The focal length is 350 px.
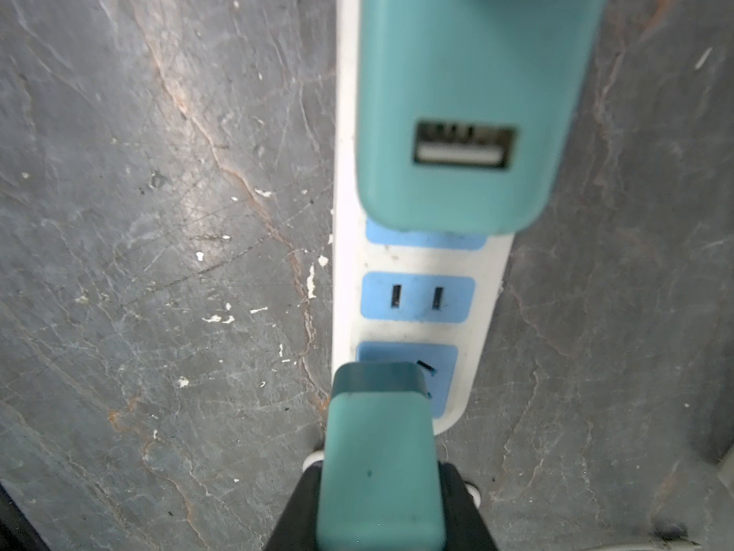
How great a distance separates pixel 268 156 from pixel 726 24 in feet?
0.456

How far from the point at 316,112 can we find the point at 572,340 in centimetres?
13.4

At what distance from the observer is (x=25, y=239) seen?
0.129 m

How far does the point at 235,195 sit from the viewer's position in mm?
121

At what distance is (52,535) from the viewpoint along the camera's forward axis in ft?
0.724

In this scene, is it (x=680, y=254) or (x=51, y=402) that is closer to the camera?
(x=680, y=254)

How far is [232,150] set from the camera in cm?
11.4

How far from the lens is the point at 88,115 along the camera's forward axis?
11.0 cm

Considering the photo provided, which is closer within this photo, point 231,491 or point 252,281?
point 252,281

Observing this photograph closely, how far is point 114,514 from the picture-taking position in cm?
21.0

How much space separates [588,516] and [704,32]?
24.2 cm

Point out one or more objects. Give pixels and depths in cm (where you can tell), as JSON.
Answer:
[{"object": "teal plug", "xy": [378, 431]}, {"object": "white power strip", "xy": [348, 274], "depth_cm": 10.2}]

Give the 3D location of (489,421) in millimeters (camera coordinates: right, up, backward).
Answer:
(62, -69, -174)

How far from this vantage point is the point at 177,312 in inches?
5.64

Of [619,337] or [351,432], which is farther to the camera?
[619,337]

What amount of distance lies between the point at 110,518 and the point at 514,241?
0.884 ft

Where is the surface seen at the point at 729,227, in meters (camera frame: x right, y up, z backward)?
(0.134, 0.017, -0.125)

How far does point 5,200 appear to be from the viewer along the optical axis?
12.2cm
